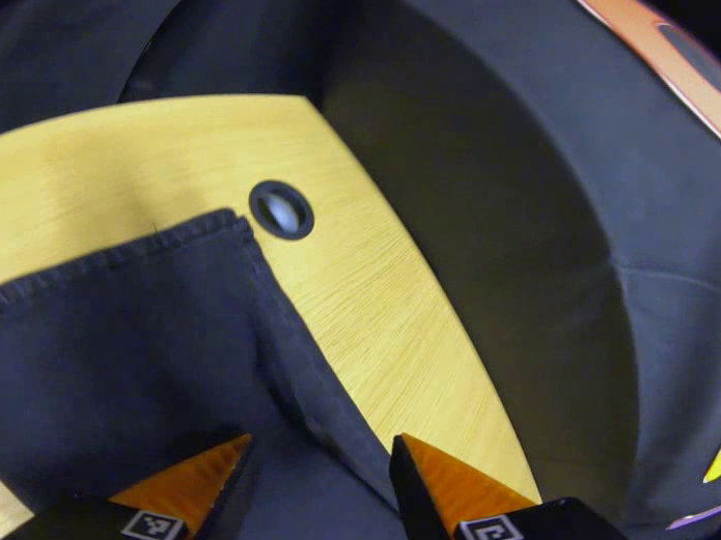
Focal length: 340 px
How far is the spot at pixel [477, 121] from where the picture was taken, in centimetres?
26 centimetres
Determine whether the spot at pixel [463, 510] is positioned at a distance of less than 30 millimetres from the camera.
No
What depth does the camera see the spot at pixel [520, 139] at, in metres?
0.24 metres
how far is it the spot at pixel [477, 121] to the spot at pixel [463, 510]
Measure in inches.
12 inches
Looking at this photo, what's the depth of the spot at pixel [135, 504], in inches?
2 inches
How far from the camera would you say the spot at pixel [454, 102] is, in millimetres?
259 millimetres
